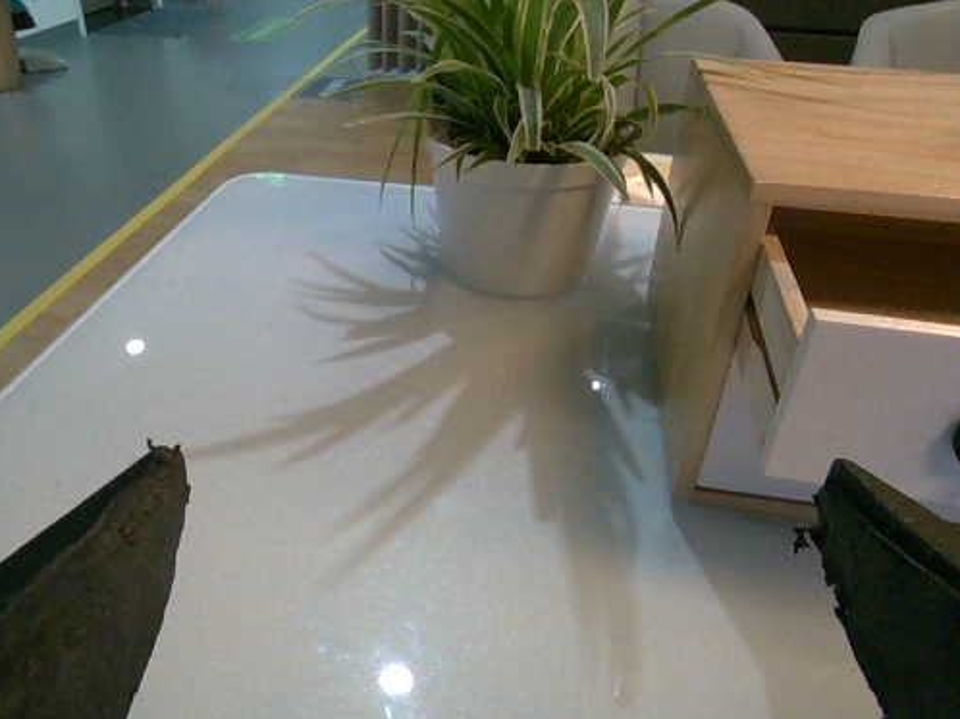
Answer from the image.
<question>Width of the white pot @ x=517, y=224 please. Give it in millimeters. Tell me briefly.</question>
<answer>In reality, the white pot @ x=517, y=224 is 140 millimeters wide.</answer>
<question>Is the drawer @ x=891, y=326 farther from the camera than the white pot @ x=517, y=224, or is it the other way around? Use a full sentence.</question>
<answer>Of the two, the drawer @ x=891, y=326 and the white pot @ x=517, y=224, the farther is the white pot.</answer>
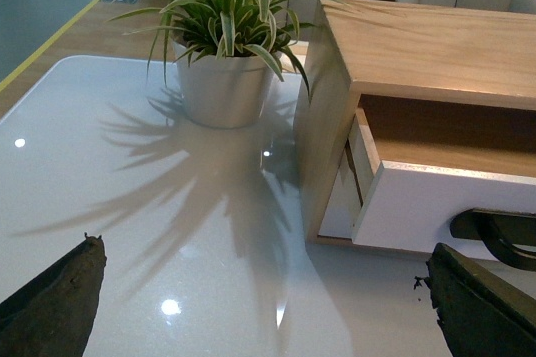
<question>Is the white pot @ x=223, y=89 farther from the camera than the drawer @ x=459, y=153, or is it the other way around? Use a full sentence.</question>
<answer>Of the two, the white pot @ x=223, y=89 and the drawer @ x=459, y=153, the farther is the white pot.</answer>
